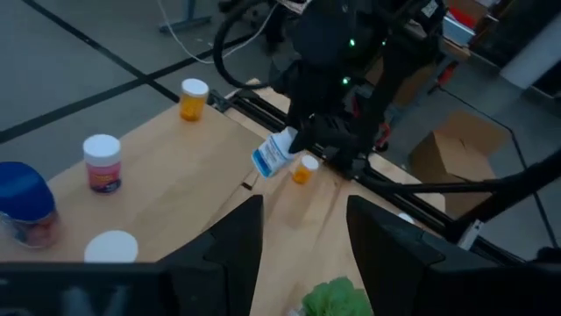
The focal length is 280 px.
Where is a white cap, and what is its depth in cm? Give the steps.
Pixel: (194, 86)
Edges: (182, 87), (208, 87)
Span in pixels = 208 - 182 = 26 px
Actual span ≈ 4.3 cm
Distance = focal length · actual span / span in pixels = 280 · 4.3 / 26 = 46.3 cm
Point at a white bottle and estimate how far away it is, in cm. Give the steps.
Pixel: (272, 157)
Edges: (267, 138), (287, 163)
Span in pixels = √((287 - 267)² + (163 - 138)²) = 32 px
Actual span ≈ 5.0 cm
Distance = focal length · actual span / span in pixels = 280 · 5.0 / 32 = 43.8 cm
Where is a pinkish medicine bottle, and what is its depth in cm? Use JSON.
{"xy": [102, 145], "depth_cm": 33.4}
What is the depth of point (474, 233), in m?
0.74
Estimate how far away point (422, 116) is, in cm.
345.4
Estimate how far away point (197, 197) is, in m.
0.42
